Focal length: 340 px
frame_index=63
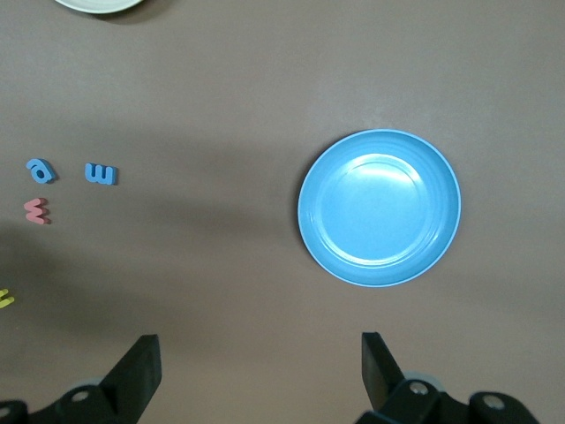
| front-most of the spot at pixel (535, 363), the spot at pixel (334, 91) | the spot at pixel (334, 91) |
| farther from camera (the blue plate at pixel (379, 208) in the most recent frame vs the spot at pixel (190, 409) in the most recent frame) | the spot at pixel (190, 409) in the most recent frame |
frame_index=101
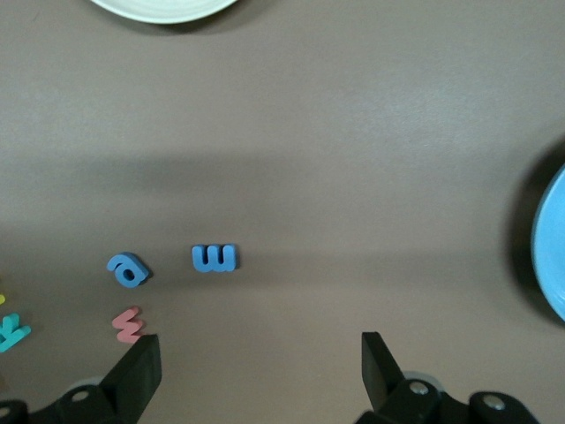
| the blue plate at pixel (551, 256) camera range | 28 cm |
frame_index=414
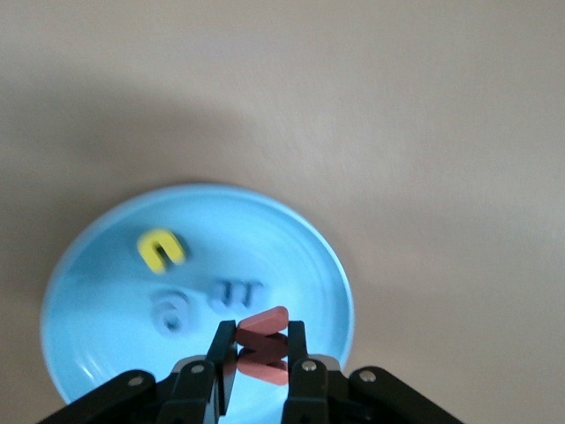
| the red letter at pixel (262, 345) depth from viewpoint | 15 cm |
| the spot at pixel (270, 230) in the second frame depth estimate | 30 cm |
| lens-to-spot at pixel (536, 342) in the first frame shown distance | 47 cm |
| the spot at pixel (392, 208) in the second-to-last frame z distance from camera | 29 cm |
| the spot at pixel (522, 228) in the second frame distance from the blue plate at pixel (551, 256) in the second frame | 3 cm |
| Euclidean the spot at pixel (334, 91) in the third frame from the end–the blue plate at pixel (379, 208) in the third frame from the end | 16 cm |
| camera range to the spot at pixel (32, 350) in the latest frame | 23 cm |
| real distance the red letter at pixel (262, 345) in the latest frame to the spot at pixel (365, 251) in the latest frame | 13 cm |
